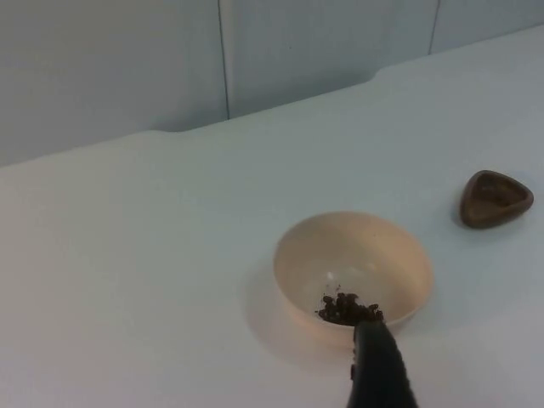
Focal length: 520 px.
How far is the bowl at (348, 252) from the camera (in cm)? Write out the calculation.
Physical span ~ 14.1 cm
Opposite edges: (284, 297), (424, 251)
Span in pixels = sqrt((424 - 284)**2 + (297 - 251)**2) = 147 px
Depth = focal length * physical span / span in pixels = 520 * 14.1 / 147 = 49.9 cm
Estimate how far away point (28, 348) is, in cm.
49.1
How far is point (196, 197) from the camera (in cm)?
65.9
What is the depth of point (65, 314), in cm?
52.1
